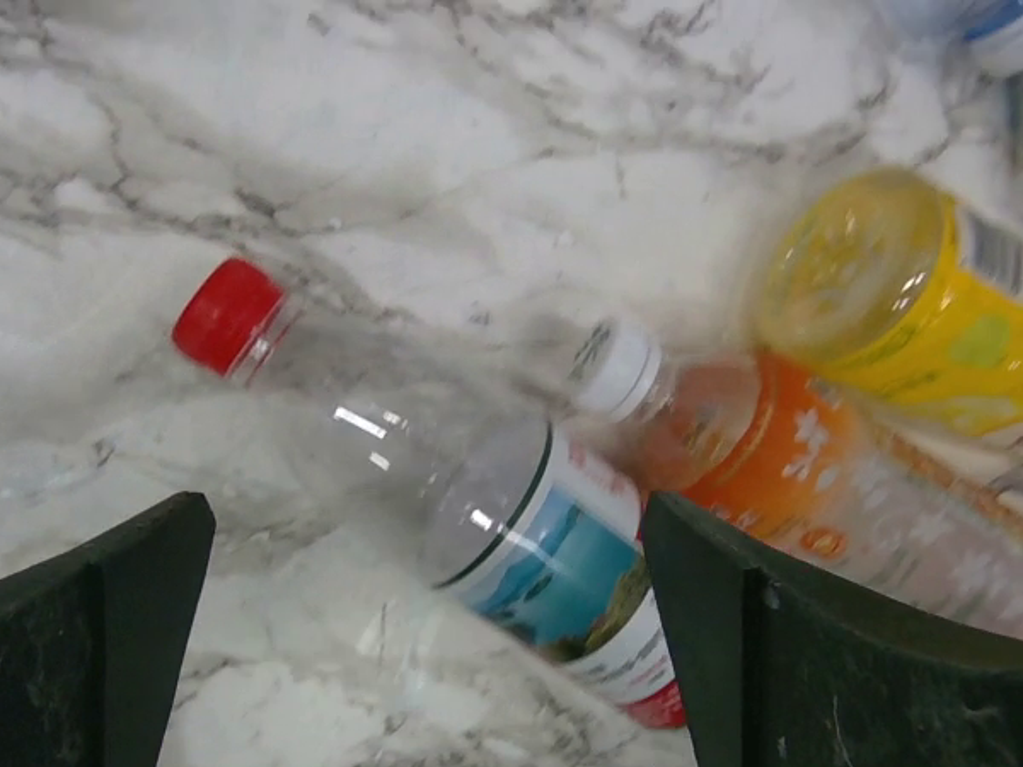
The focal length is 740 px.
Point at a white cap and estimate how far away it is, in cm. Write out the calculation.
Location: (618, 358)
Edges: (593, 411), (636, 326)
Size in pixels = sqrt((636 - 593)^2 + (411 - 326)^2) = 95 px
Real size: about 2.9 cm
Depth = focal length * real size / size in pixels = 740 * 2.9 / 95 = 22.6 cm
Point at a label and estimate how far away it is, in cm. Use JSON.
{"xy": [558, 580], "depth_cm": 20.5}
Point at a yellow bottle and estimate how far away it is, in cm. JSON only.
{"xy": [914, 305], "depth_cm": 21.1}
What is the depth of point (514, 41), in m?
0.248
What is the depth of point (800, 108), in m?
0.276
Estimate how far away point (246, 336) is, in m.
0.193
